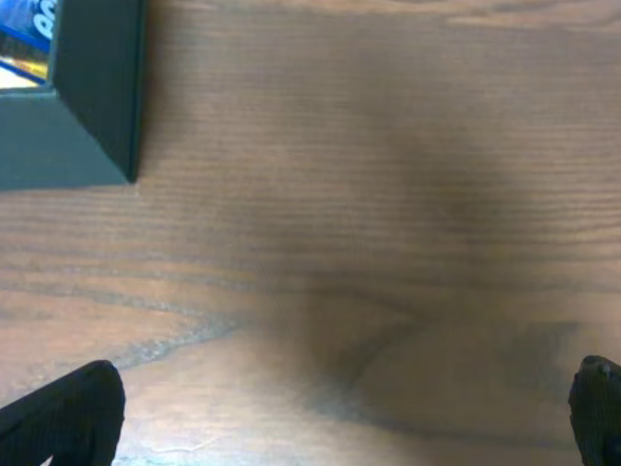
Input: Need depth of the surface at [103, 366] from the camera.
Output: roughly 9.3 cm
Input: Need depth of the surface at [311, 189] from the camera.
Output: roughly 23.7 cm
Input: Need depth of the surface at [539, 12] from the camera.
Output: roughly 27.8 cm
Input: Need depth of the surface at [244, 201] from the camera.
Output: roughly 23.4 cm
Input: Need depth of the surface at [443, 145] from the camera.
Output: roughly 24.6 cm
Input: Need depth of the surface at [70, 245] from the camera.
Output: roughly 22.6 cm
